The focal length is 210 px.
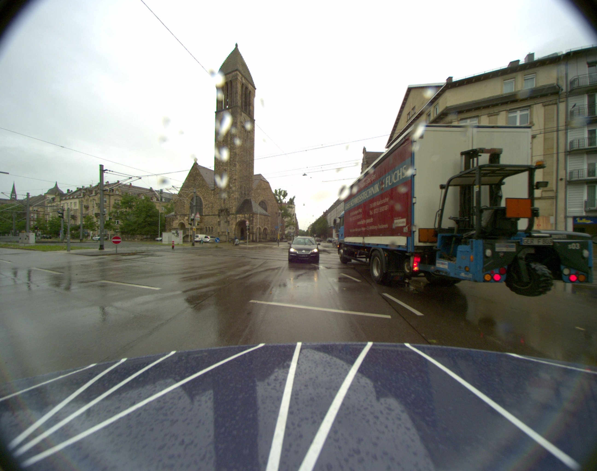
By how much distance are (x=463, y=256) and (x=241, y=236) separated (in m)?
51.6

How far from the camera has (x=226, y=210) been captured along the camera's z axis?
50381 millimetres

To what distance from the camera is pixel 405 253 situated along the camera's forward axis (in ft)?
15.7

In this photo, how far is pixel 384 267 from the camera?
19.5 ft

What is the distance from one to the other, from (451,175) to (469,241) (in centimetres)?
141

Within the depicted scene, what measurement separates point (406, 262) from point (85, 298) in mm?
8299

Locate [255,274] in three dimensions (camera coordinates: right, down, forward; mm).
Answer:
(-1841, 1529, 8780)

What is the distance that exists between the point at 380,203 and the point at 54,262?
56.4ft

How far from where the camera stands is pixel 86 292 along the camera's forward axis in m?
6.14

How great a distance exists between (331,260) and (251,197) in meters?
45.5

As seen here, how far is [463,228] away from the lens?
3796 mm

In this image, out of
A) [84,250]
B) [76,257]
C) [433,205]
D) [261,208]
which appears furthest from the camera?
[261,208]

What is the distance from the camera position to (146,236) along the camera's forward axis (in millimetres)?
55774

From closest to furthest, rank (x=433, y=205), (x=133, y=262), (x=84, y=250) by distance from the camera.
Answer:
(x=433, y=205), (x=133, y=262), (x=84, y=250)

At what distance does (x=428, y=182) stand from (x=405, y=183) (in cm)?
44

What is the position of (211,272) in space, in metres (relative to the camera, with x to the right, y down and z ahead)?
(-3.85, 1.51, 9.15)

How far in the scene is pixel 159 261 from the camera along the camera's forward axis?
41.4 feet

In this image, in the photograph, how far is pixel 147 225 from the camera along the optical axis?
2156 inches

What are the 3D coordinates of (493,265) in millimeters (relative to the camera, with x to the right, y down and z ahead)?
(2942, 413, 3180)

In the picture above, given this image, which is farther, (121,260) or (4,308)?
(121,260)

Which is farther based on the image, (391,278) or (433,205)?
(391,278)

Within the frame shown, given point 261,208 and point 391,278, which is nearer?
point 391,278

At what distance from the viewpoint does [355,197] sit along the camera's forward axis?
867 cm
